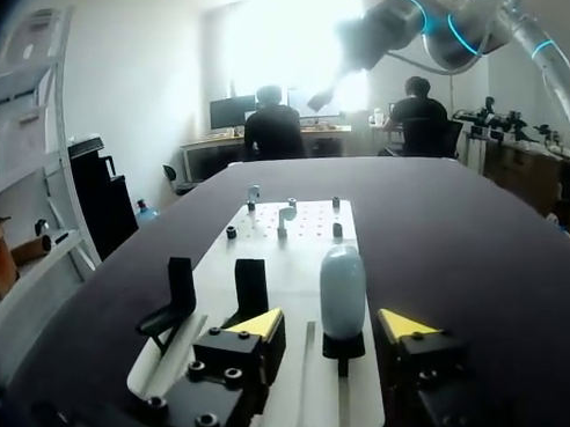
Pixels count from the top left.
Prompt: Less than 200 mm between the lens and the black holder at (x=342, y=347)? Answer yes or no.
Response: Yes

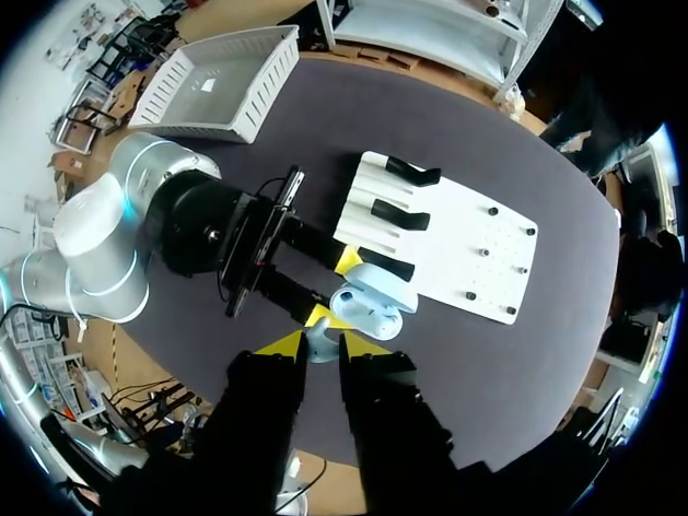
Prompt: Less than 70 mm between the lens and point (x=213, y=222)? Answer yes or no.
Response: No

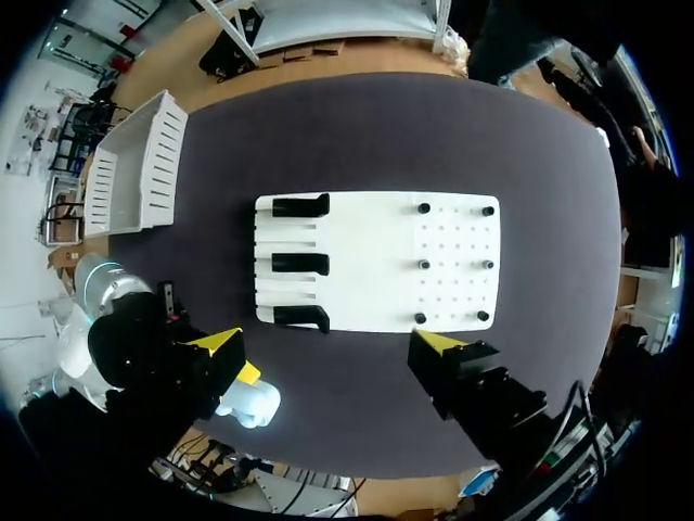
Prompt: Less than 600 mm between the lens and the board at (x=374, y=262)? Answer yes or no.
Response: Yes

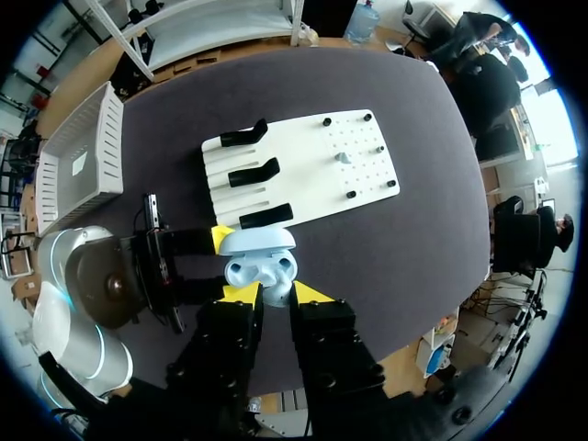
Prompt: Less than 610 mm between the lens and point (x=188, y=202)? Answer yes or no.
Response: Yes

